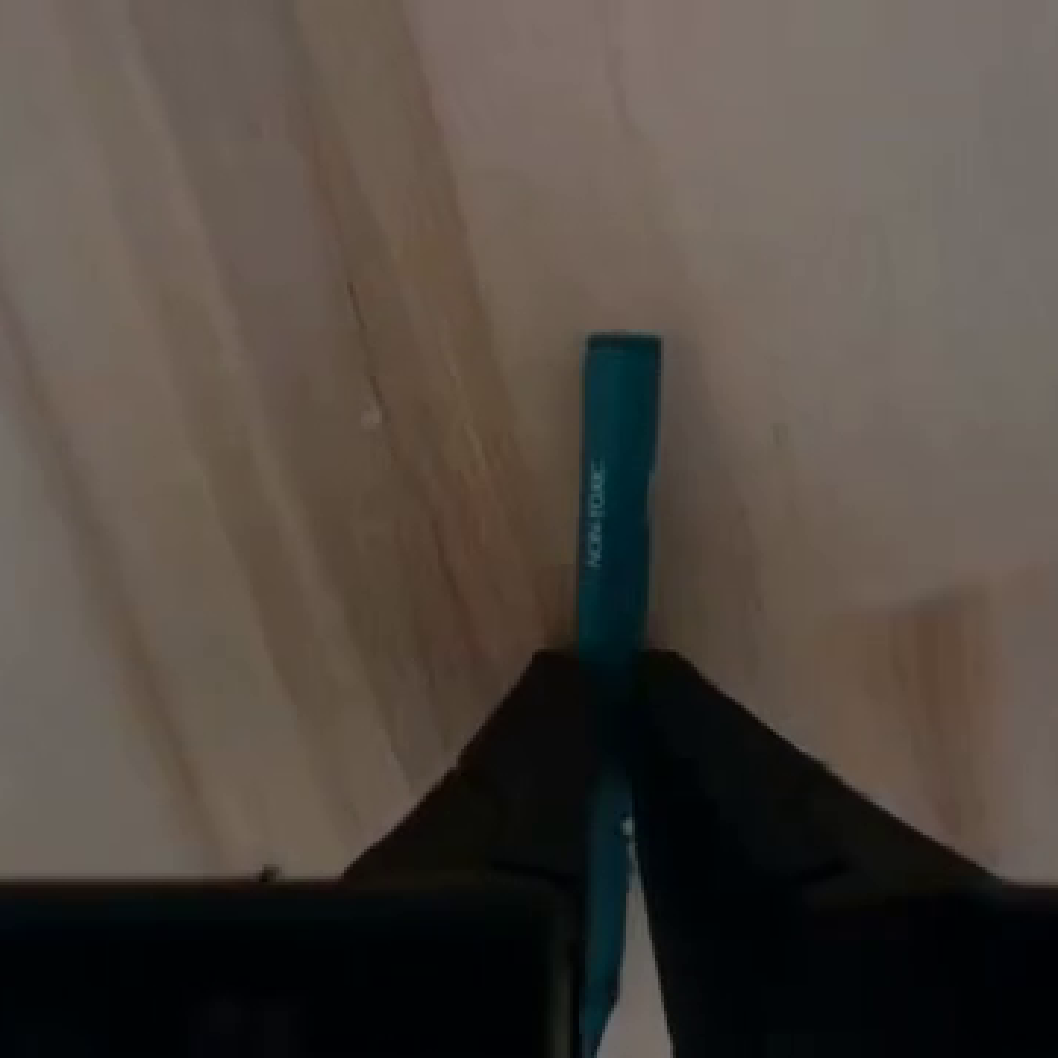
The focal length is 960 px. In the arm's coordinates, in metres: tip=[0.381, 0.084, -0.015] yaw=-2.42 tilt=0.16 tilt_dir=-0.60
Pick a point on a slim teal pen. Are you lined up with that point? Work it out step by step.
Slim teal pen: at (618, 474)
Spot straight below the gripper: (626, 703)
Offset right in the image ≈ -0.001 m
Offset up in the image ≈ 0.028 m
Image right, in the arm's axes = (cos(yaw), sin(yaw)) = (cos(-2.42), sin(-2.42)) = (-0.751, -0.661)
Image up, in the arm's axes = (-sin(yaw), cos(yaw)) = (0.661, -0.751)
Move = offset right · image right + offset up · image up = -0.001 · (-0.751, -0.661) + 0.028 · (0.661, -0.751) = (0.019, -0.020) m
Target = tip + move = (0.381, 0.084) + (0.019, -0.020) = (0.400, 0.064) m
Distance to move = √(0.019² + (-0.020)²) = 0.028 m
Lined up (within 0.02 m)? 0.028 ≥ 0.02, so no
